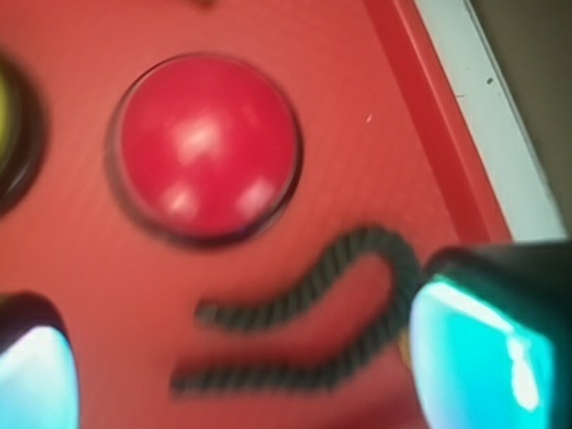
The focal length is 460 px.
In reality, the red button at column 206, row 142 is 2.9 in wide.
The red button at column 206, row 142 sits 6.9 in from the camera.
